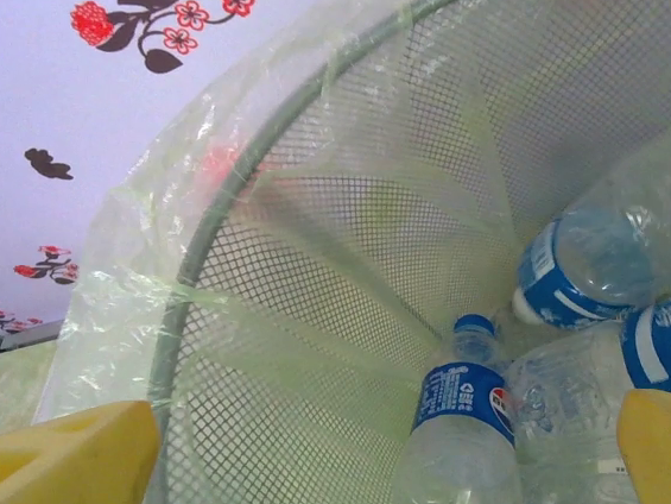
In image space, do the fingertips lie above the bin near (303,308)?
No
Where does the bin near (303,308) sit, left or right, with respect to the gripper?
Left
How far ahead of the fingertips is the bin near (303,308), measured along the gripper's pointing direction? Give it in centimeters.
Roughly 10.8 cm
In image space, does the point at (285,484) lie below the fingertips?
Yes
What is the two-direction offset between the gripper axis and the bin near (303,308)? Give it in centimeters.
Left: 3.5 cm / down: 4.5 cm
